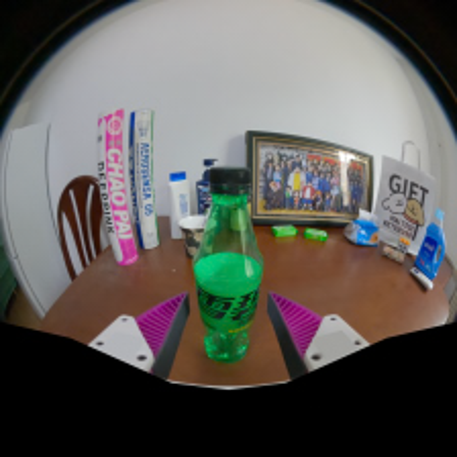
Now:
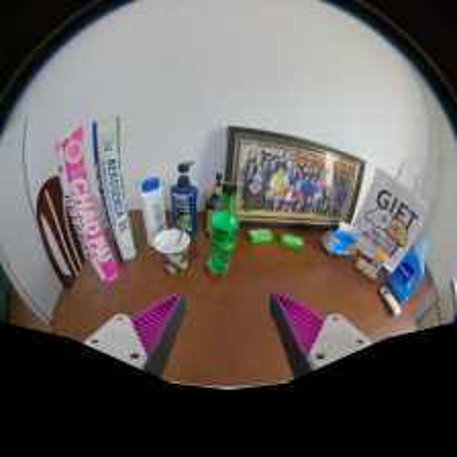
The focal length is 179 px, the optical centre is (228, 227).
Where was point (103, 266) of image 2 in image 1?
[122, 244]
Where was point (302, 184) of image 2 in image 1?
[319, 182]
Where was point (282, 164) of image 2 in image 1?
[297, 163]
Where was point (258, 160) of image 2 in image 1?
[275, 160]
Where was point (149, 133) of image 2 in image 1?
[176, 141]
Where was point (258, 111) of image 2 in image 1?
[270, 119]
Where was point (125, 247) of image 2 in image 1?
[147, 234]
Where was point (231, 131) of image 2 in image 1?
[249, 135]
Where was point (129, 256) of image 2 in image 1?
[150, 245]
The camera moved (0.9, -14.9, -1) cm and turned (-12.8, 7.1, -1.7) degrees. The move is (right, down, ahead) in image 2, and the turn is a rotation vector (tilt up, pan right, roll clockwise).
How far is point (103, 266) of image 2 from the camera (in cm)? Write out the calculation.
In image 1: (122, 244)
Lens distortion: too large to triangulate
Estimated depth ≈ 36.1 cm
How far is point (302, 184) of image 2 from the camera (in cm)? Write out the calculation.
In image 1: (319, 182)
Lens distortion: too large to triangulate
Estimated depth ≈ 62.8 cm
